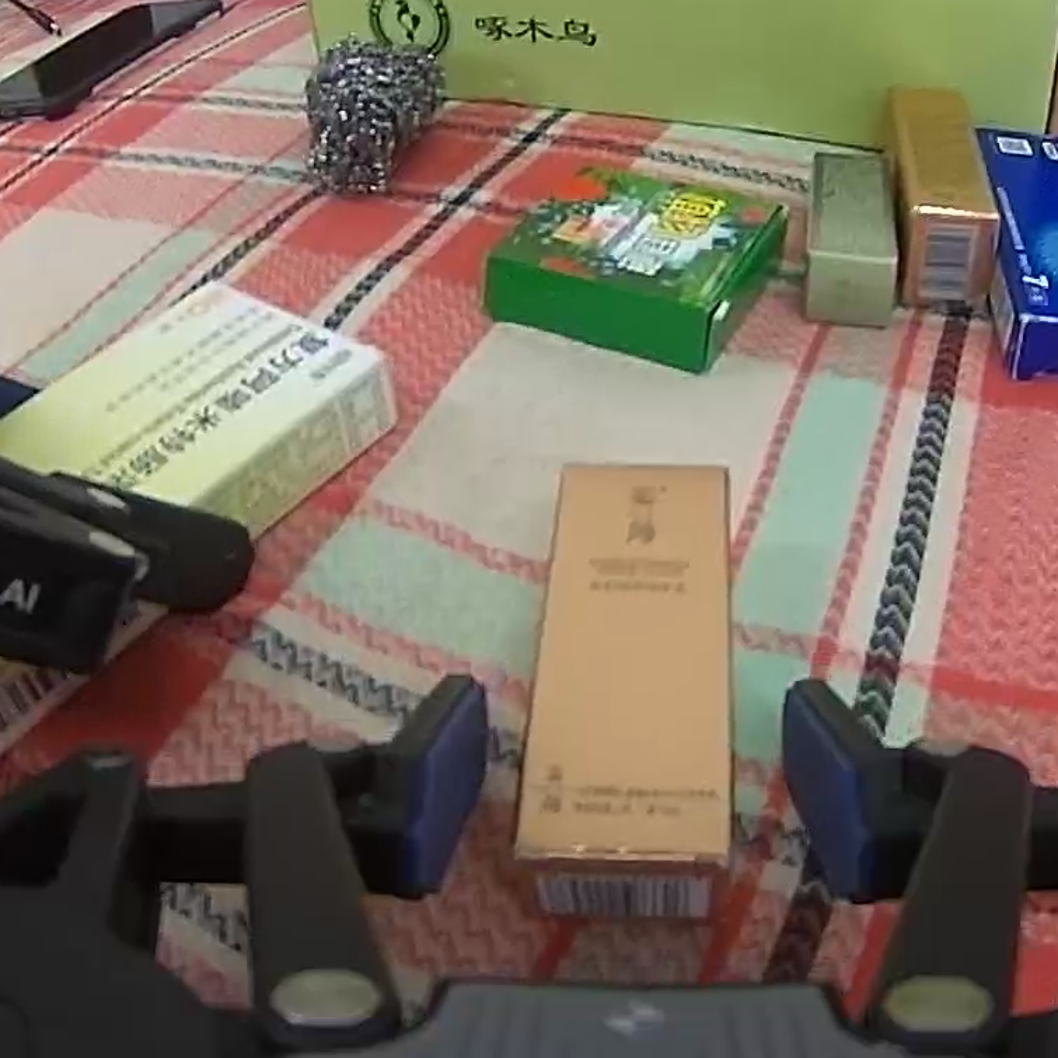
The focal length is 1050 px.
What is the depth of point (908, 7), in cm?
30.2
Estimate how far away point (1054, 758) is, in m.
0.168
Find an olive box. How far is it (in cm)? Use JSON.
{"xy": [849, 240], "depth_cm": 26.3}
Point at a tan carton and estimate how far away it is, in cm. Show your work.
Position in the image: (629, 660)
Edges: (532, 690), (732, 692)
Size in the image = sqrt((732 - 532)**2 + (692 - 690)**2) = 200 px
Real size ~ 2.7 cm
Distance from the camera = focal length * real size / size in the image = 1050 * 2.7 / 200 = 14.2 cm
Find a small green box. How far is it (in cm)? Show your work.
Position in the image: (636, 268)
Edges: (512, 228), (757, 293)
Size in the image = sqrt((757 - 512)**2 + (293 - 228)**2) = 253 px
Real size ~ 6.6 cm
Distance from the camera = focal length * real size / size in the image = 1050 * 6.6 / 253 = 27.4 cm
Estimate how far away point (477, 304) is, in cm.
27.6
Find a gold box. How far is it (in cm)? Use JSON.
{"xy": [940, 198], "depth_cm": 26.3}
